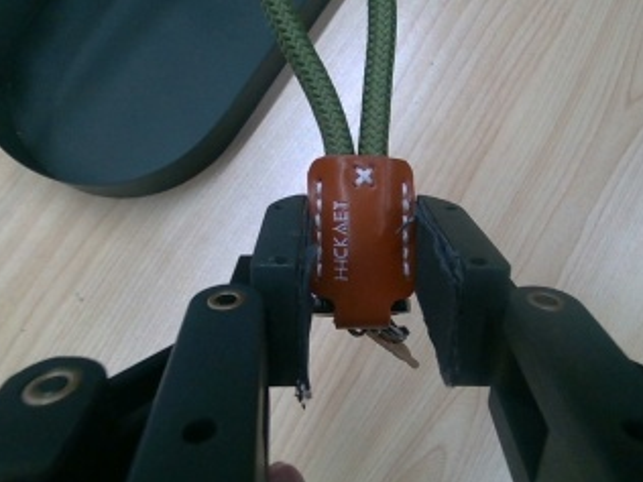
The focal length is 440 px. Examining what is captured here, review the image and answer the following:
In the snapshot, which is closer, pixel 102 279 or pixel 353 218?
pixel 353 218

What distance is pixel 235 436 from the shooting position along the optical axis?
0.05 metres

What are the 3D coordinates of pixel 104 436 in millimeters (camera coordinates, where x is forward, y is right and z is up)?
(61, -30, -27)

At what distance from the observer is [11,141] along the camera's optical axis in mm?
254

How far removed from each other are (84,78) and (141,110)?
4.3cm

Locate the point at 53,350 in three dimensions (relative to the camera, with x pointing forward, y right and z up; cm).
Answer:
(24.7, -14.9, -6.1)

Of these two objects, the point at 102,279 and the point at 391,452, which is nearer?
the point at 391,452

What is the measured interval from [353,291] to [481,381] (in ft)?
0.10

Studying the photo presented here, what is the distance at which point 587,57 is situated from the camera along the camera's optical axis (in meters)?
0.25

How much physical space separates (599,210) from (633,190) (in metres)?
0.02

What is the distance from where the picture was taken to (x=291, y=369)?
0.274ft

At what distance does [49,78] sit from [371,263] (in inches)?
10.57

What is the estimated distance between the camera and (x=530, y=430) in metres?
0.07

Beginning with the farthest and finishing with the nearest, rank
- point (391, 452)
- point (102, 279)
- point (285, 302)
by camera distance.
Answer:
point (102, 279), point (391, 452), point (285, 302)

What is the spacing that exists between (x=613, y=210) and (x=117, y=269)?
0.28m

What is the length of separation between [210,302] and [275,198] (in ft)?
0.59

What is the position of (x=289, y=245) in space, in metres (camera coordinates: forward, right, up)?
(0.087, -0.006, -0.001)

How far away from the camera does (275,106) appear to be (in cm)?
26.0

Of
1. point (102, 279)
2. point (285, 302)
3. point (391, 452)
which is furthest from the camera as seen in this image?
point (102, 279)

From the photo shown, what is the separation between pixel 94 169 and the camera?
10.23 inches

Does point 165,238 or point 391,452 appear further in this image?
point 165,238

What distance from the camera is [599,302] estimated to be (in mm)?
234

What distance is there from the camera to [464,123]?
0.25 m
